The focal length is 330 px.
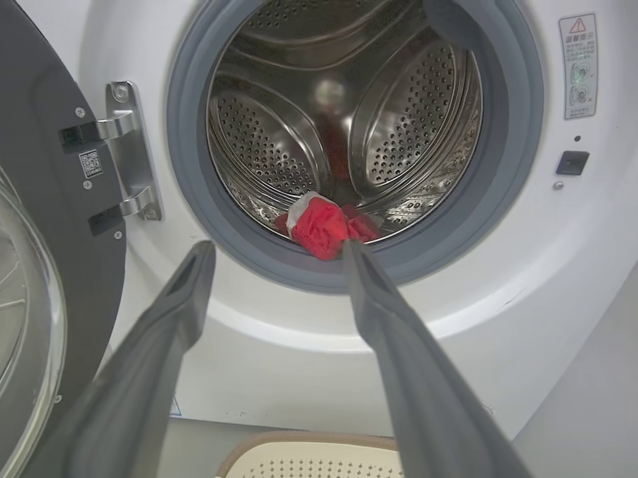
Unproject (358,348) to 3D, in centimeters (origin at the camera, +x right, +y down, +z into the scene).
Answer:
(4.9, 14.1, 42.9)

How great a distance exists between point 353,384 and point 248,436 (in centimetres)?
22.6

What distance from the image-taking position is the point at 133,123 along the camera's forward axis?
0.288 meters

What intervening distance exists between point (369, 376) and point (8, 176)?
1.464ft

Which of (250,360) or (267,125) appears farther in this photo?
(267,125)

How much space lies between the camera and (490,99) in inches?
12.65

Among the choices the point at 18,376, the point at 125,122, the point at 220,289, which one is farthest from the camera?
the point at 220,289

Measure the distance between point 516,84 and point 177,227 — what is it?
0.348m

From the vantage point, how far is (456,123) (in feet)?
2.178

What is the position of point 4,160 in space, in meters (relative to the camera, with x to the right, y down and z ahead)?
(-0.203, -0.051, 0.186)

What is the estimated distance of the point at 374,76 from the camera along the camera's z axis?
621mm

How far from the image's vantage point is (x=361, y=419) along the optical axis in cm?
52.5

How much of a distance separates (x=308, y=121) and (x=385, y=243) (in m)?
0.342

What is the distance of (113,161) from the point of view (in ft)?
0.904

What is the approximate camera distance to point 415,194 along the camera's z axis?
2.284ft

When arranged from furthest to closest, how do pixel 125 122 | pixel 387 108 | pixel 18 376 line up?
pixel 387 108, pixel 125 122, pixel 18 376

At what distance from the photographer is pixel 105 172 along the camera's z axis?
268 millimetres

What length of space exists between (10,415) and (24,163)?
0.578 feet

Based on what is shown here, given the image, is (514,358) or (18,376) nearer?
(18,376)

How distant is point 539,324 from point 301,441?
0.318 meters

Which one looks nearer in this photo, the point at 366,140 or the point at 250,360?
the point at 250,360

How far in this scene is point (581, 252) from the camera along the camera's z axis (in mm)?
340

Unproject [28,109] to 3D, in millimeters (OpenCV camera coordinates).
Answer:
(-196, -88, 196)
